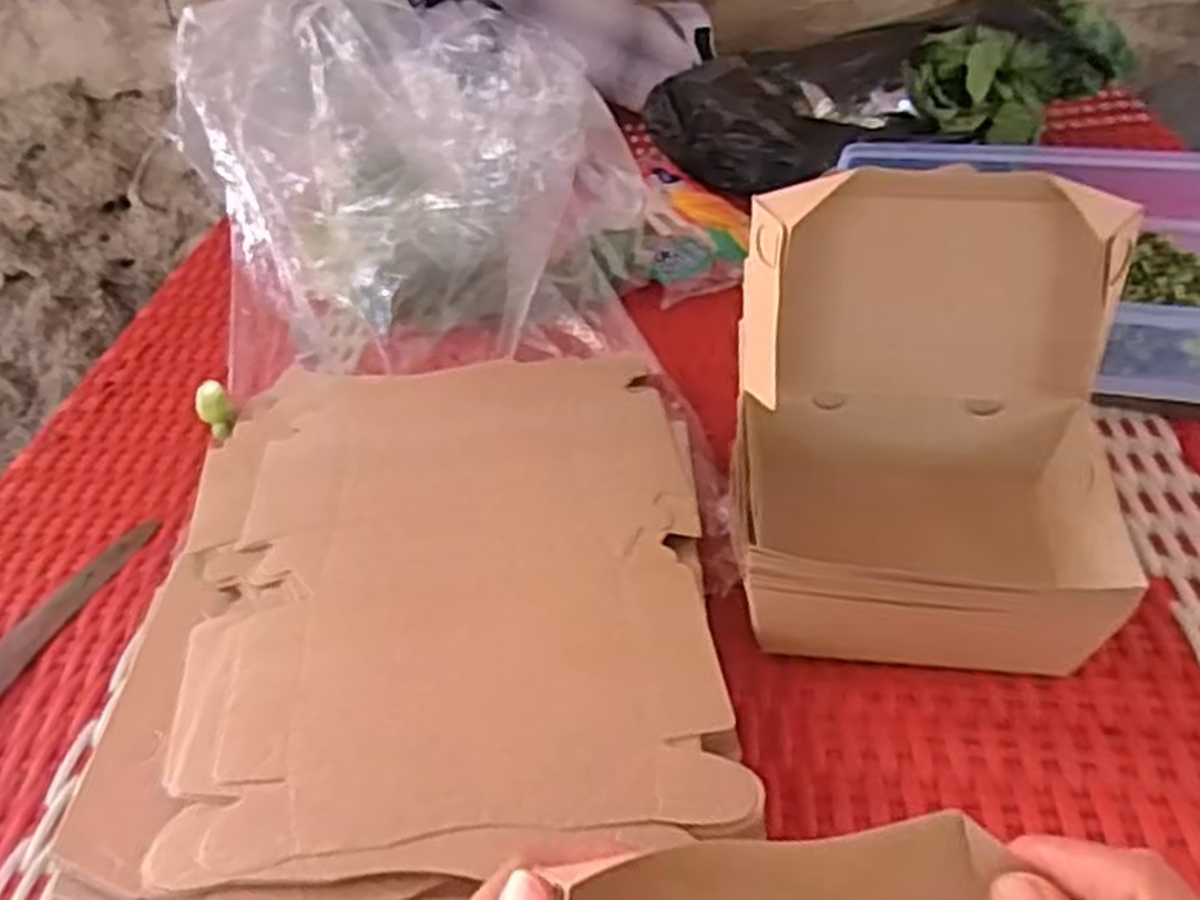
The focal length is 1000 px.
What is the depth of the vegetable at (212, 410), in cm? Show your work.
Edge pixels: (201, 383), (228, 436)
Actual span ≈ 3.7 cm
Span in the image = √((228 − 201)² + (436 − 383)²) = 59 px
Distance from the camera = focal length × actual span ÷ span in the image = 1000 × 3.7 ÷ 59 = 62.7 cm
